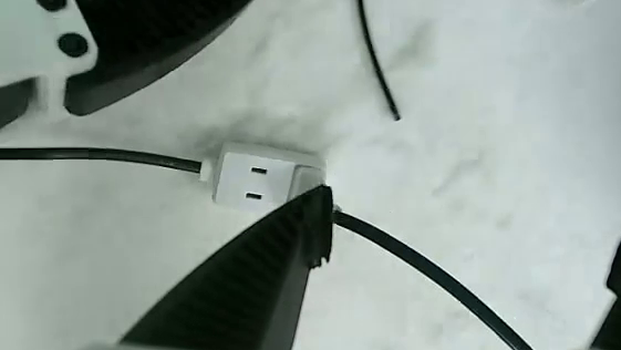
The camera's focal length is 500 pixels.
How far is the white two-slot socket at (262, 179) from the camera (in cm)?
23.1
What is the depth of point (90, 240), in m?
0.22
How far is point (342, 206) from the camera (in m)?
0.24
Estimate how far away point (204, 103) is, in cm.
21.9
